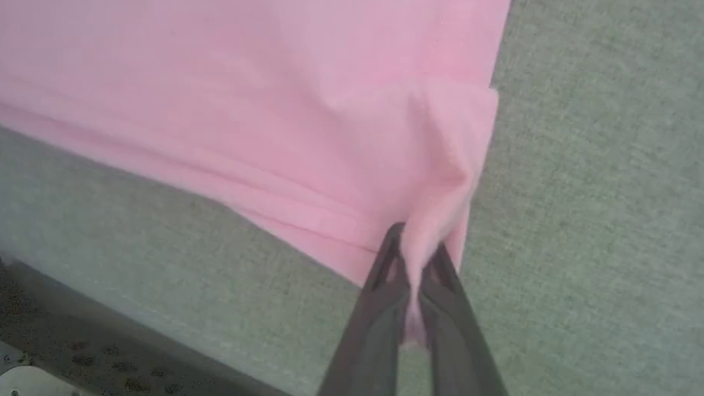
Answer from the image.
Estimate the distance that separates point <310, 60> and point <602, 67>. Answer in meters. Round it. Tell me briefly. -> Around 0.09 m.
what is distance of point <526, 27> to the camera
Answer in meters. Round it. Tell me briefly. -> Roughly 0.11 m.
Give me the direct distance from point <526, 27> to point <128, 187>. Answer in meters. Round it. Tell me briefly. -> Just about 0.14 m.
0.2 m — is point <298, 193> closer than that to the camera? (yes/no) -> Yes.
